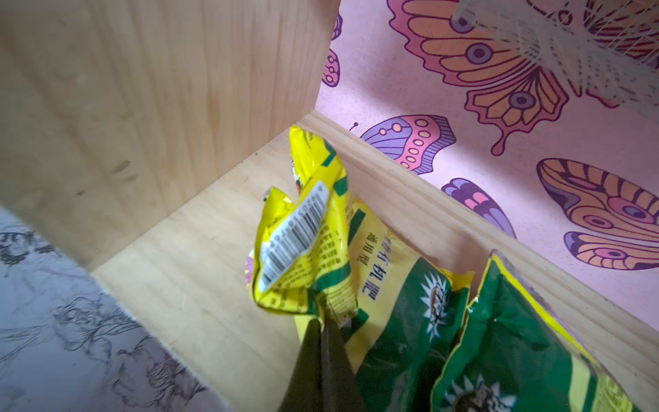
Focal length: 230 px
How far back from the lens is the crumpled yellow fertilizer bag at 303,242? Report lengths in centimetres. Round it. 7 centimetres.
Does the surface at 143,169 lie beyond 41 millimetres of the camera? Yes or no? Yes.
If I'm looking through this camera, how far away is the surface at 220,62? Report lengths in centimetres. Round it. 11 centimetres from the camera.
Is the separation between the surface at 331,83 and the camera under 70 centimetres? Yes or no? Yes.
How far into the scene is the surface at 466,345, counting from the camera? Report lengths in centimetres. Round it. Approximately 12 centimetres.
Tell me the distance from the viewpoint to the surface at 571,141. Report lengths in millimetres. Its depth is about 266 millimetres.
